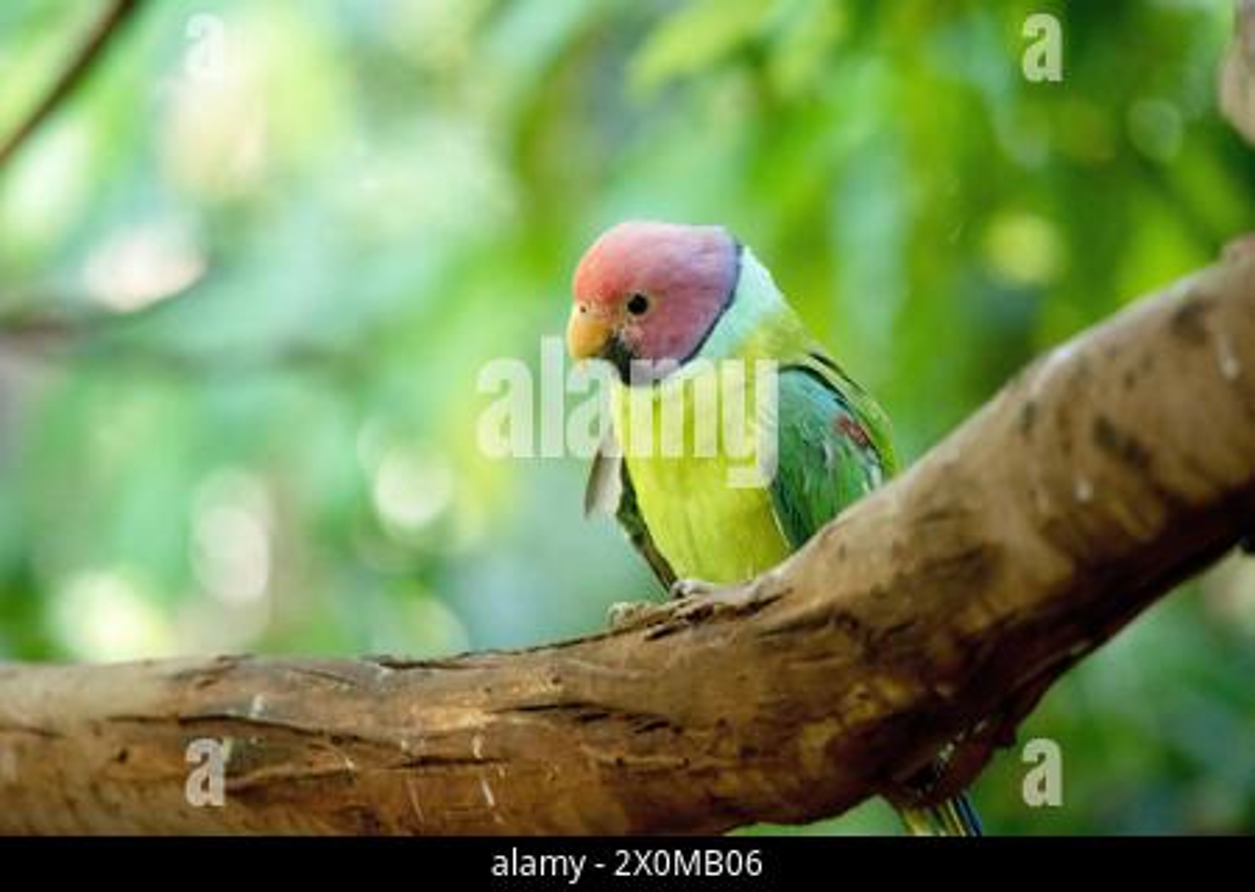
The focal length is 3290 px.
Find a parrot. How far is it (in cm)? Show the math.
Pixel: (690, 494)
Edges: (623, 227), (935, 834)
Apparent span = √((935 − 623)² + (834 − 227)²) = 682 px
Real span ≈ 22.0 cm
Distance from the camera = focal length × real span ÷ apparent span = 3290 × 22.0 ÷ 682 = 106.1 cm
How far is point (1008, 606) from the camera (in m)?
0.919
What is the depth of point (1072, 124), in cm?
139.5
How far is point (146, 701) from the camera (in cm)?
117.1
